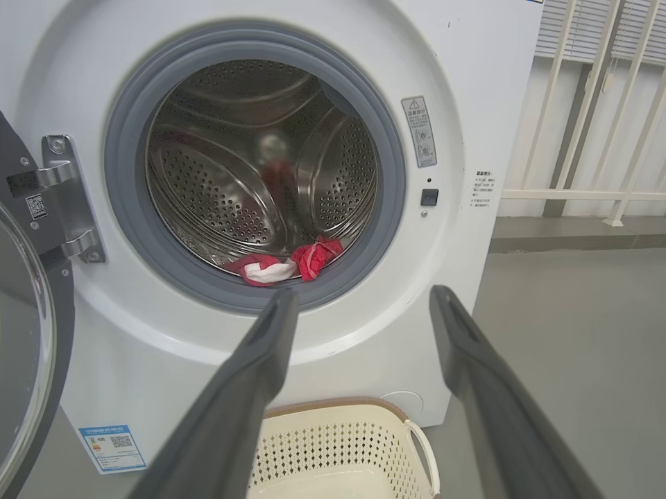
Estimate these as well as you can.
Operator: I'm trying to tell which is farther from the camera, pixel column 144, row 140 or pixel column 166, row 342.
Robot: pixel column 166, row 342
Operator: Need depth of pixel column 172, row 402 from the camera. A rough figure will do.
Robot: about 50 cm
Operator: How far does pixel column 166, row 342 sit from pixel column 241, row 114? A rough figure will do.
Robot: about 47 cm
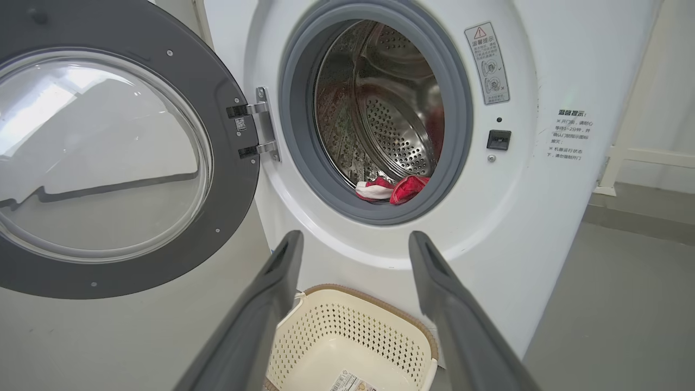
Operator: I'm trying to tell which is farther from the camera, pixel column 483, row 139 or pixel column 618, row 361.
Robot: pixel column 618, row 361
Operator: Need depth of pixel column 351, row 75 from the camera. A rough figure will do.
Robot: about 75 cm
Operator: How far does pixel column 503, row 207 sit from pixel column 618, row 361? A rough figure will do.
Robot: about 53 cm
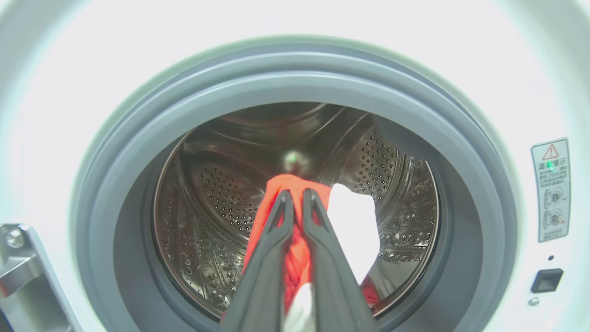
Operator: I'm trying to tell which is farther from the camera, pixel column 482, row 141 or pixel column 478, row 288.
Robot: pixel column 478, row 288
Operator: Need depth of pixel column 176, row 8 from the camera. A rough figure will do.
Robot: about 12 cm
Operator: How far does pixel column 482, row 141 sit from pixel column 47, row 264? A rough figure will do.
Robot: about 32 cm
